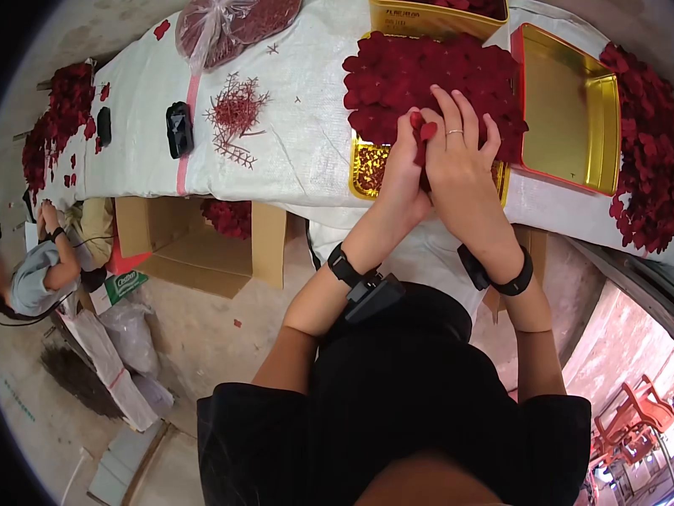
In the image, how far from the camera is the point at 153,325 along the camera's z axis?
4.775 feet

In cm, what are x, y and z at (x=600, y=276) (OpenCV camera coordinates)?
(140.0, 12.3, 84.3)

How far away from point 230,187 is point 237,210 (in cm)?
58.6

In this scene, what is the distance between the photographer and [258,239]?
2.241 ft

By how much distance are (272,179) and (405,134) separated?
0.24 metres

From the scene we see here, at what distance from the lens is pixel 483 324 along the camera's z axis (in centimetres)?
107.6

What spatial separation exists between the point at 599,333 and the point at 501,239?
1.78m

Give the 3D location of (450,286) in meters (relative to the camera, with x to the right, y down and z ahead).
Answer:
(0.185, 0.056, 0.393)

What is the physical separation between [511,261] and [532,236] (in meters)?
0.57

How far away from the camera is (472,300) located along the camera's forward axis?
1.326 feet

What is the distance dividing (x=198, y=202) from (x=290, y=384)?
104.2 centimetres

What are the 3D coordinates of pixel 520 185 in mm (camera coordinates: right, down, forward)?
(298, -115, 339)

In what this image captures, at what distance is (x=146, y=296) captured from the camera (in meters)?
1.39

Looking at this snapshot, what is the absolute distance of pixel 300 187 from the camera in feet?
1.31

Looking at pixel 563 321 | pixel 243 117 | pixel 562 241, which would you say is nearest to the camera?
pixel 243 117

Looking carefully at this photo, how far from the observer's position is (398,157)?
241 millimetres

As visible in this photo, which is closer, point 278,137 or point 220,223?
point 278,137

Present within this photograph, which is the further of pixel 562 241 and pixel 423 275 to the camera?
pixel 562 241

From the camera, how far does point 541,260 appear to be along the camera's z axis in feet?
1.96

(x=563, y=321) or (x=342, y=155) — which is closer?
(x=342, y=155)

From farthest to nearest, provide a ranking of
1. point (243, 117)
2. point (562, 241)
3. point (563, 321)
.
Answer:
point (563, 321) > point (562, 241) > point (243, 117)

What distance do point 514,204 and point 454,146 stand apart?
223 mm

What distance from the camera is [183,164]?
42.5 cm
